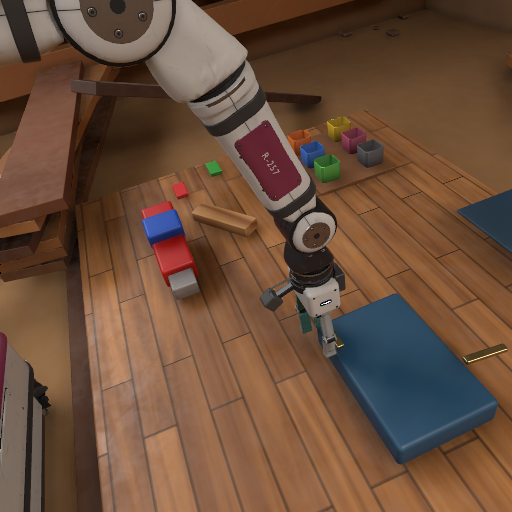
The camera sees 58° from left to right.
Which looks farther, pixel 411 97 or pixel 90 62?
pixel 90 62

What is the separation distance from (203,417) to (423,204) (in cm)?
71.7

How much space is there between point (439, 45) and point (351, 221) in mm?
1511

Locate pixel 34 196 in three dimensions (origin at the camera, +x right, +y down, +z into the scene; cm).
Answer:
(-52.4, -14.1, 109.5)

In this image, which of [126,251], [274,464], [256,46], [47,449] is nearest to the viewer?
[274,464]

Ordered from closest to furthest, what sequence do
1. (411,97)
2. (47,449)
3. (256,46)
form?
1. (47,449)
2. (411,97)
3. (256,46)

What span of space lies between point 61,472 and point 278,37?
223.8 cm

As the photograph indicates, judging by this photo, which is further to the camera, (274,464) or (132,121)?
(132,121)

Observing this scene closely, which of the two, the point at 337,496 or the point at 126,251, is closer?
the point at 337,496

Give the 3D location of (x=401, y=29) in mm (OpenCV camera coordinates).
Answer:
(759, -1181, 2411)

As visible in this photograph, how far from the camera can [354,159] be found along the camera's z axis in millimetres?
1302

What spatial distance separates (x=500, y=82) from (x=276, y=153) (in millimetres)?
1641

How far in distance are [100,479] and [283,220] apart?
508 millimetres

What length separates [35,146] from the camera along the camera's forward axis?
1.319 m

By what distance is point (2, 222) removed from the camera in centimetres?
106.8

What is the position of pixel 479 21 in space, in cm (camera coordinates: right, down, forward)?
(109.6, -115.0, 226.7)

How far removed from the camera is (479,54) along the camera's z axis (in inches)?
78.85

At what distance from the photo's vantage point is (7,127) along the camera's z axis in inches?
87.56

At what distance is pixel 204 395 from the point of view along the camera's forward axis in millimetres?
819

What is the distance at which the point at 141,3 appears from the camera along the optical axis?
0.374 m

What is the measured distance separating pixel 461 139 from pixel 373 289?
849mm

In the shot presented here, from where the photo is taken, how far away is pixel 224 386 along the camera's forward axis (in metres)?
0.826

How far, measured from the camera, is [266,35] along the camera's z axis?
7.833 ft
